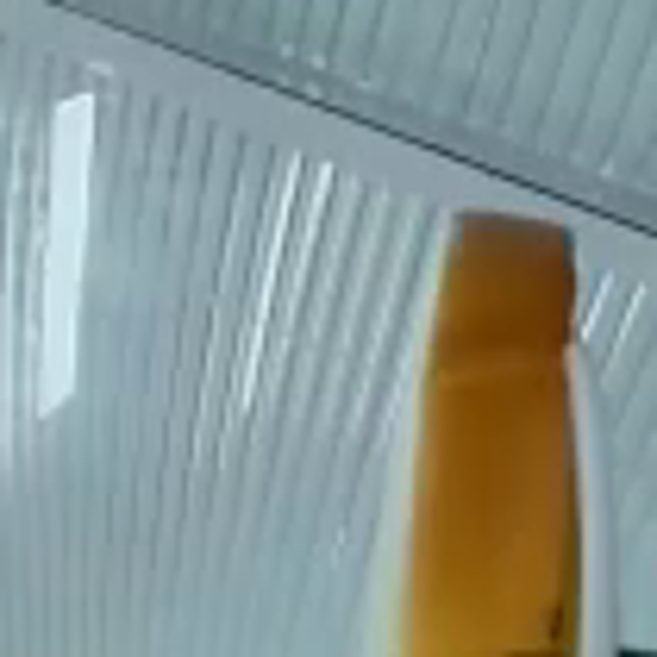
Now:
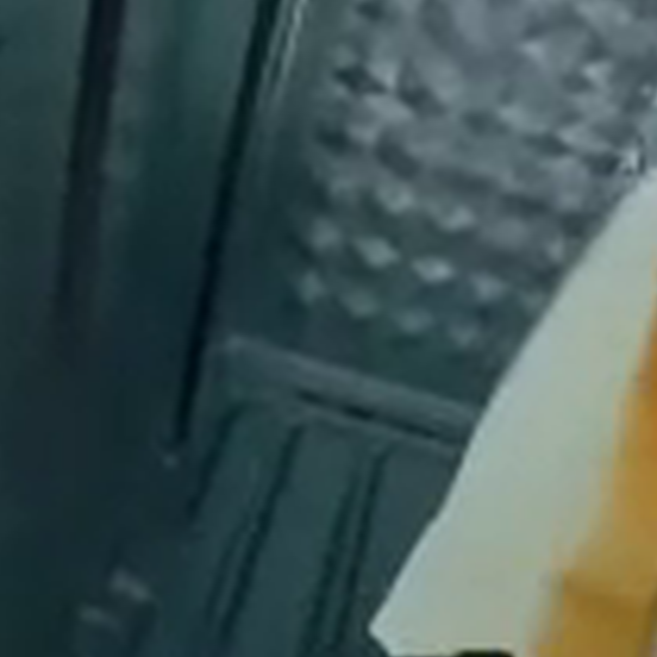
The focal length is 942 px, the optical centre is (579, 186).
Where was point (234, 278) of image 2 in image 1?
out of view
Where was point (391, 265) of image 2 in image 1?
out of view
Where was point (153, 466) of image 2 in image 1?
out of view
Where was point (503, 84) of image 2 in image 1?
out of view
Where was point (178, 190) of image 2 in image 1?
out of view
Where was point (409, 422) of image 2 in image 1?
out of view
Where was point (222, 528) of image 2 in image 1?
out of view
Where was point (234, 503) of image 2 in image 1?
out of view
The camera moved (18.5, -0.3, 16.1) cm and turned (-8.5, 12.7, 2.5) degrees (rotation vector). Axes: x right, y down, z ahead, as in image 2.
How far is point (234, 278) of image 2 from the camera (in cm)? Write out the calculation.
Same point in image 1: out of view, so can't triangulate
Estimated depth ≈ 39.3 cm
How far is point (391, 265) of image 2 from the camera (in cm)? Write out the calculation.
Same point in image 1: out of view, so can't triangulate
Estimated depth ≈ 40.9 cm
